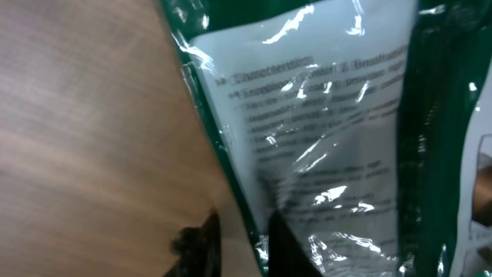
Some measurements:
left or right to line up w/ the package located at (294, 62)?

right

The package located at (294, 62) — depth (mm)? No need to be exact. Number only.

71

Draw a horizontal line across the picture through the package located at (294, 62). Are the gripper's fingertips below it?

yes

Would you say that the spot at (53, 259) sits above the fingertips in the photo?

no

